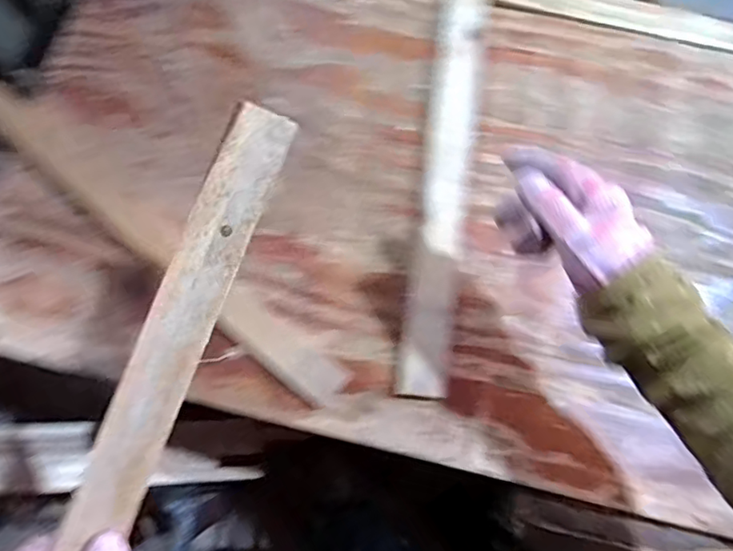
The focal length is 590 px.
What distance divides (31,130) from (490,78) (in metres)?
0.496

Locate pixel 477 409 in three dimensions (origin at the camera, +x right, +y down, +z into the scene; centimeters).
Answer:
(10.6, 12.6, 56.9)

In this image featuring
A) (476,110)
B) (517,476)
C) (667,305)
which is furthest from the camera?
(476,110)

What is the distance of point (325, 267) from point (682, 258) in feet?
1.208

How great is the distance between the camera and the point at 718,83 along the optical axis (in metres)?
0.640

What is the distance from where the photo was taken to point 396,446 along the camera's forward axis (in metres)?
0.564

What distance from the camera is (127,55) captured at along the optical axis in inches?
25.79

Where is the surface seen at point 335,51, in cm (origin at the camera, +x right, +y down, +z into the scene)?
(-3.5, -25.5, 65.2)

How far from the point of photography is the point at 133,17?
2.178 ft

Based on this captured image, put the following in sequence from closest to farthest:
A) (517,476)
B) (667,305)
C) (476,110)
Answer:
(667,305) < (517,476) < (476,110)

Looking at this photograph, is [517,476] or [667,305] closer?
[667,305]

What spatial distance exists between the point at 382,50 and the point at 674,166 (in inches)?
13.43

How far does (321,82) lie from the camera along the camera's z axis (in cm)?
64.7

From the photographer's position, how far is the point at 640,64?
2.140 ft

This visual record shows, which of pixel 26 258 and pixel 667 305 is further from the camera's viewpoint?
pixel 26 258

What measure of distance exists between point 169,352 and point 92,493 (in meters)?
0.099

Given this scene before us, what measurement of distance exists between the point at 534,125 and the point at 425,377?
30.3 cm

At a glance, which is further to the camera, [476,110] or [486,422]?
[476,110]

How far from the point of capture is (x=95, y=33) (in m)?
0.660

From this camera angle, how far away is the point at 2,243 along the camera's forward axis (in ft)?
1.964

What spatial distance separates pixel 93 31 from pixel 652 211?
0.651 meters

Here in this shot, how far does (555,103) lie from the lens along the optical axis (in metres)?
0.644

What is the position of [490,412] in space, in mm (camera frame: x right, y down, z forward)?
(119, 129, 570)
